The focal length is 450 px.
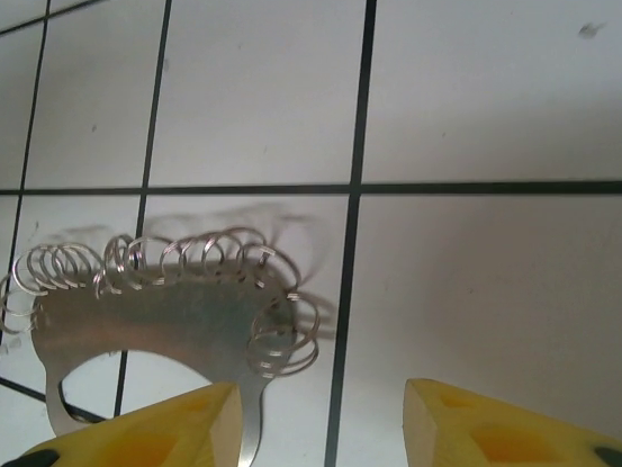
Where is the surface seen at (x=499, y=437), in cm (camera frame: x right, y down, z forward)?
(3.0, 3.3, 7.0)

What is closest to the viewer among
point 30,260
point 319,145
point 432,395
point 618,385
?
point 432,395

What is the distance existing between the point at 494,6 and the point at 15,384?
266 mm

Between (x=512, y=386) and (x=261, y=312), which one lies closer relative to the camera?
(x=512, y=386)

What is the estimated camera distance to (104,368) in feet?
0.63

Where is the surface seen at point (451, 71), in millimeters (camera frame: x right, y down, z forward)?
(42, -48, 131)

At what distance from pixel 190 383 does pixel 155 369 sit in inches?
0.75

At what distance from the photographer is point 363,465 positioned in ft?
0.42

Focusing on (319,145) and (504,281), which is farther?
(319,145)

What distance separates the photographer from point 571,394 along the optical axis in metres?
0.11

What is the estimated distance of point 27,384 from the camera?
0.713 ft

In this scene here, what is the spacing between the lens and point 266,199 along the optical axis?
0.16 m

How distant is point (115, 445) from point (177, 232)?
11.8cm

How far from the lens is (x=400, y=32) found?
0.463ft

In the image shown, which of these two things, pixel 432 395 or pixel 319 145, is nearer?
pixel 432 395

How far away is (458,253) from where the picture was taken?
4.89 inches

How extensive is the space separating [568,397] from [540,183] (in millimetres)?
54

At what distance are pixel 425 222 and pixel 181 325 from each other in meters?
0.10

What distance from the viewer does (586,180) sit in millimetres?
111

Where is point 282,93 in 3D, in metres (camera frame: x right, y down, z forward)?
(-0.010, -0.050, 0.161)

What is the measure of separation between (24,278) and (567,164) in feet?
0.82

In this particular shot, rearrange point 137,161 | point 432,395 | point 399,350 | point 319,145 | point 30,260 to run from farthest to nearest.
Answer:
point 30,260, point 137,161, point 319,145, point 399,350, point 432,395

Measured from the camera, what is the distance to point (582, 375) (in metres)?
0.11
